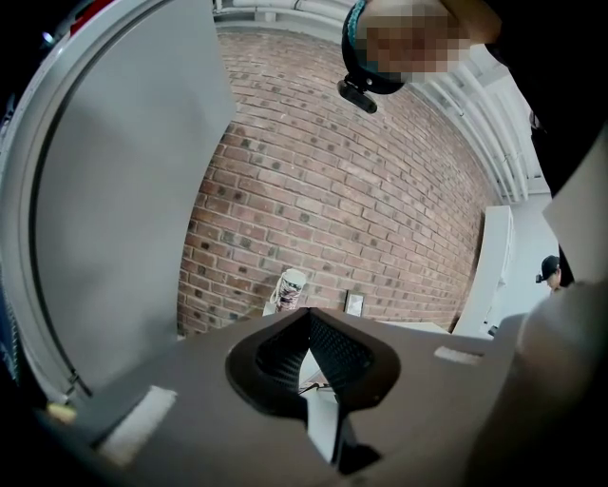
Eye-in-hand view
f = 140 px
Prompt: What's the z-distance of the brick wall @ (360,190) from the camera? In centimeters, please. Digits only.
Response: 61.3

Prompt: how far away is the point at (329,211) from the cup @ (291,286)
In centimeters, please. Digits only.
Response: 34.1

Prompt: Range to the point at (254,225)? In centimeters, please. Digits only.
Response: 55.5

Prompt: Distance from the point at (294,273) to the brick wall @ (360,190)? In centimeters, please. Digits only.
Response: 46.6

Prompt: Of the two, the point at (294,273) and the point at (343,282), which one is farther back?
Response: point at (343,282)

Prompt: quick q: the cup @ (291,286) under 30 centimetres from the cam? True or false?
Response: False

